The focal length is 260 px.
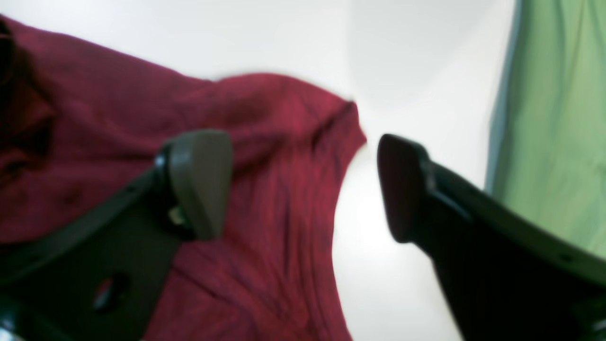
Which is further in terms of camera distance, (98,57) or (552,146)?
(552,146)

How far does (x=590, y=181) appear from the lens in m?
0.23

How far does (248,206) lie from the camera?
16.5cm

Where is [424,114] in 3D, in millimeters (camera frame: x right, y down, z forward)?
(93, -43, 200)

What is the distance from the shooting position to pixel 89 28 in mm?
152

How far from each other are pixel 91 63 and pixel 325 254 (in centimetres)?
18.3

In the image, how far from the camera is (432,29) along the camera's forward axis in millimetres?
206

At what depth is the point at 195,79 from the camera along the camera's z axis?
0.535ft

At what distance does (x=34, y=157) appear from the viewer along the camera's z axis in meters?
0.14

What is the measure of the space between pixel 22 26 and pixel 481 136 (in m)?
0.32

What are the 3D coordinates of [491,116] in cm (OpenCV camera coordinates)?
(15.5, -4.5, 21.3)

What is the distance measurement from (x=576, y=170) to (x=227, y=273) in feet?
0.99

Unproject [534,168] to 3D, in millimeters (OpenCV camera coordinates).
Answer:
(189, -2, 211)

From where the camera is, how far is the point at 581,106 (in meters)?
0.23

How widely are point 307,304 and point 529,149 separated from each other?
0.21 metres

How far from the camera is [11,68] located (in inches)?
5.56

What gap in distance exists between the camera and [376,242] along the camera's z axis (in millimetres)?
188

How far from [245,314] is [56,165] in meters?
0.14

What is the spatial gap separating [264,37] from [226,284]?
16.1 centimetres

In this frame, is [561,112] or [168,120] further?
[561,112]
